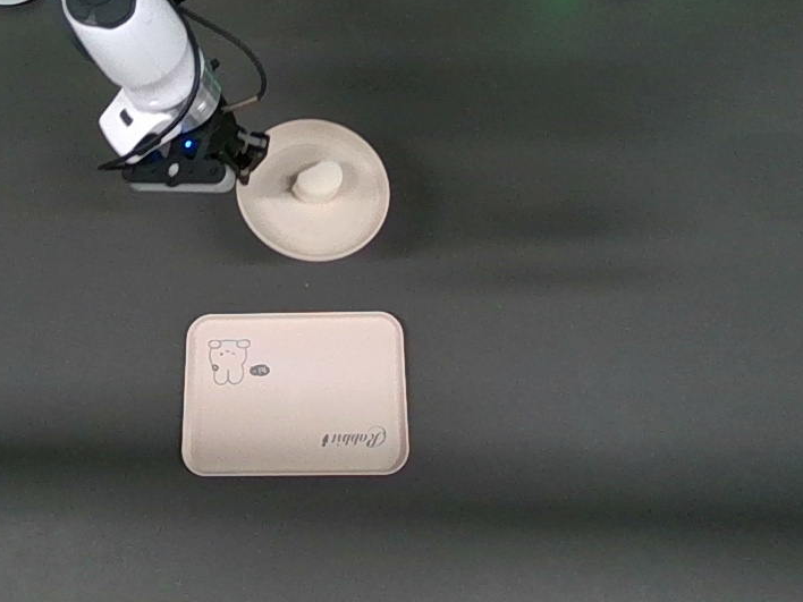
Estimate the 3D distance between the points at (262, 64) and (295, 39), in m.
0.068
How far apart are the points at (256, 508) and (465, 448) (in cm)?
28.8
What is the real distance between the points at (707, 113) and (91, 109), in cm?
96.4
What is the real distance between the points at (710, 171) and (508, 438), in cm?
50.8
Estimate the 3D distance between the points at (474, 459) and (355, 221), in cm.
35.7
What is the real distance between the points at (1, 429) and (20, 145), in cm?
43.4
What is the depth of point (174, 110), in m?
0.728
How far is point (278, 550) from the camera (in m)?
0.953
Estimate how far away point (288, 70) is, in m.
1.198
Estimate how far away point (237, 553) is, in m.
0.955
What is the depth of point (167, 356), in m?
1.048
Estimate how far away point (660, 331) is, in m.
1.027
